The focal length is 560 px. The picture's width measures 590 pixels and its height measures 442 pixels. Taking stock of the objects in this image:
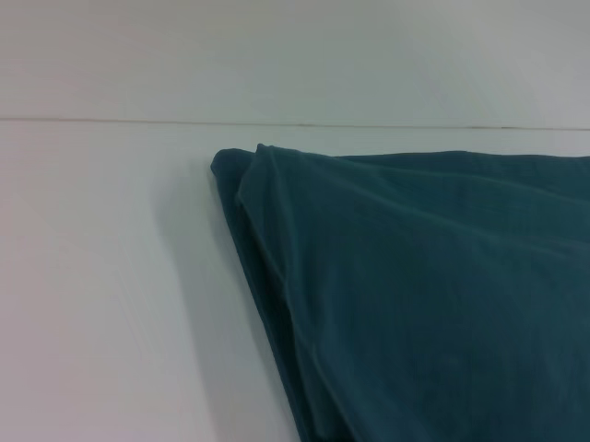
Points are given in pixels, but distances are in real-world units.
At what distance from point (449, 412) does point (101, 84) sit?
0.270m

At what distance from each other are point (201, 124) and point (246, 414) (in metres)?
0.188

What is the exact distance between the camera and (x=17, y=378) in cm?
20.9

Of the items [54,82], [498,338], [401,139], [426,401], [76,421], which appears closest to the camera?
[76,421]

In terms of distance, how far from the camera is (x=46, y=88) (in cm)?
33.1

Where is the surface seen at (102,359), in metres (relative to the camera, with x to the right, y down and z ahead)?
(-0.073, 0.053, 0.223)

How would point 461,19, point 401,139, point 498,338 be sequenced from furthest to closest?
point 461,19 > point 401,139 > point 498,338

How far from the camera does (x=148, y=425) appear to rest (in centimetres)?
20.9

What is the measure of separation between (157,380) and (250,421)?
1.57 inches

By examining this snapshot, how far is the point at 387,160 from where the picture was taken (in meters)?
0.367

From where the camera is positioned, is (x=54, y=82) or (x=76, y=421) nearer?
(x=76, y=421)

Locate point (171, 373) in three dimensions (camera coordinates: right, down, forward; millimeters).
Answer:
(-47, 60, 226)

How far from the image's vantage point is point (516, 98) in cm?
48.3

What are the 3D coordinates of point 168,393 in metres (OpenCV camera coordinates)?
(-0.047, 0.066, 0.220)

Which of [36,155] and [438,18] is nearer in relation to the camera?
[36,155]

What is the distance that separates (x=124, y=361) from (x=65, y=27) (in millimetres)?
258

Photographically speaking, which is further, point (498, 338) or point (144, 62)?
point (144, 62)

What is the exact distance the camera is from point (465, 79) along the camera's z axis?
1.586 feet

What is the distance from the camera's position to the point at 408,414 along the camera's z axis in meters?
0.237

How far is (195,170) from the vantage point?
0.316 meters

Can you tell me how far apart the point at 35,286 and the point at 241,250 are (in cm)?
9.2

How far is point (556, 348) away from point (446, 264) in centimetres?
6.7

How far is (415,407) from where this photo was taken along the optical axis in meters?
0.241
